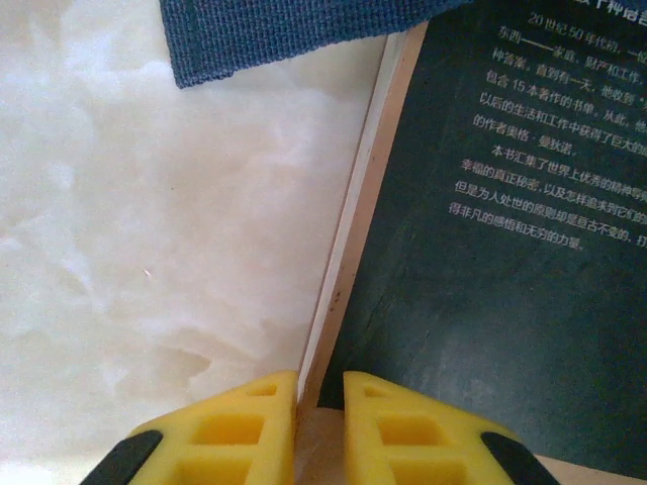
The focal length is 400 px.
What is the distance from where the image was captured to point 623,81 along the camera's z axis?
0.298 ft

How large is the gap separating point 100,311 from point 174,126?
0.165ft

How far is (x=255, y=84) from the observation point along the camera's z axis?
0.10 metres

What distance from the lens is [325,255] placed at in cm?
10.5

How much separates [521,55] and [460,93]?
17 millimetres

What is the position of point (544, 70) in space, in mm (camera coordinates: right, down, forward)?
(51, -40, 89)

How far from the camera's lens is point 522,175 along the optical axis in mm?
90

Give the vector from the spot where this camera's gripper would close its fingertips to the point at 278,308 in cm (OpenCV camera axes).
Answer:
(-1.1, -1.8, 1.1)

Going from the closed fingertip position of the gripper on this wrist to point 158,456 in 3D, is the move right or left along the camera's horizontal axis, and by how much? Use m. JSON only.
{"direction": "left", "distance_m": 0.024}

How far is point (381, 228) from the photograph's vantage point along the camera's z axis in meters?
0.09

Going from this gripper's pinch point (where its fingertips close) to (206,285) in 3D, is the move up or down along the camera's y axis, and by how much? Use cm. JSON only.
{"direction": "up", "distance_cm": 2.4}

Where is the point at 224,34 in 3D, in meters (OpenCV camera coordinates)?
(-0.022, -0.052, 0.097)

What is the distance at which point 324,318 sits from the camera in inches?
3.45

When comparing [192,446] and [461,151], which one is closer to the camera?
[192,446]

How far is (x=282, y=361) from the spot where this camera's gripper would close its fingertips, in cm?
1.6

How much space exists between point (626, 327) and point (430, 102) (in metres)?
0.07

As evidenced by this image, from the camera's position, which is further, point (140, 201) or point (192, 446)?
point (140, 201)

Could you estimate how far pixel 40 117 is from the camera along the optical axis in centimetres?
9.6

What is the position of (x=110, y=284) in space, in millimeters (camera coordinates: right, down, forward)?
(-52, 10, 100)

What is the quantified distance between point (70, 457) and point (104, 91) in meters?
0.09

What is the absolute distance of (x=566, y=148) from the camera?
0.09 metres

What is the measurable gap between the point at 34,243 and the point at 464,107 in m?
0.11

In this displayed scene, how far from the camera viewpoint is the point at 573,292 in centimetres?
9.4

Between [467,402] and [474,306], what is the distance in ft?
0.08

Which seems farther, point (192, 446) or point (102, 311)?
point (102, 311)
